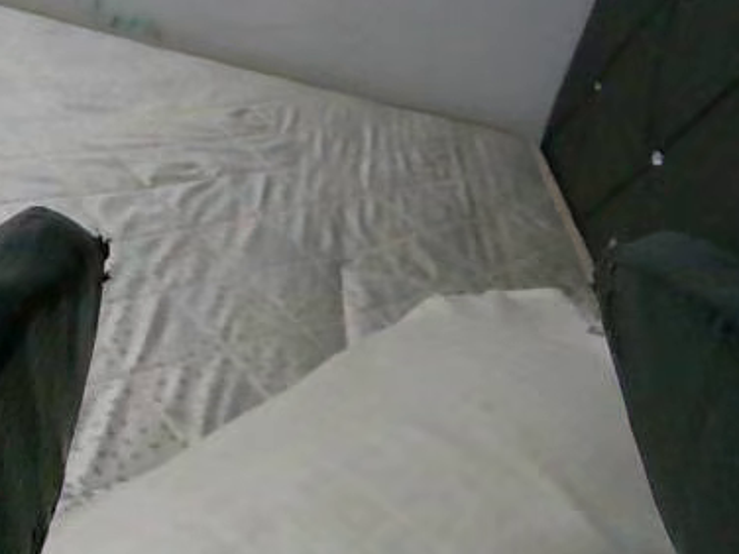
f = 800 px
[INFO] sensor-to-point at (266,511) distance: 41.7 centimeters
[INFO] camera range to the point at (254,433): 49.8 centimeters
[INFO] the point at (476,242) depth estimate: 104.5 centimeters
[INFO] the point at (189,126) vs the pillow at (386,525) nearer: the pillow at (386,525)
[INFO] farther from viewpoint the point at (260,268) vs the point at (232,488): the point at (260,268)
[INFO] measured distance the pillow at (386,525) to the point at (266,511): 6.1 centimeters
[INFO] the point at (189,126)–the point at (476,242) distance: 42.5 centimeters
